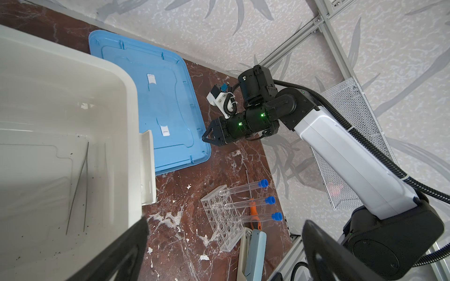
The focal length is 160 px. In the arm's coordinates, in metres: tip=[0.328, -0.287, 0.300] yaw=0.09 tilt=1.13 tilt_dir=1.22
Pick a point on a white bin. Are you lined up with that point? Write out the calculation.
White bin: at (116, 80)
Where the gripper would land if lowered straight down: (113, 232)
Gap right in the picture ≈ -0.074 m
Gap up in the picture ≈ 0.156 m
Picture right, in the arm's axes = (cos(yaw), sin(yaw)) = (cos(0.09), sin(0.09)) = (0.996, 0.090)
Picture up, in the arm's axes = (-sin(yaw), cos(yaw)) = (-0.090, 0.996)
Move = gap right * picture right + gap up * picture up = -0.074 * (0.996, 0.090) + 0.156 * (-0.090, 0.996) = (-0.088, 0.149) m
New position = tip + move = (0.328, -0.287) + (-0.088, 0.149) = (0.240, -0.138) m
Length of the move = sqrt((-0.088)^2 + 0.149^2) = 0.173 m
Lined up (within 0.02 m)? 0.173 >= 0.02, so no
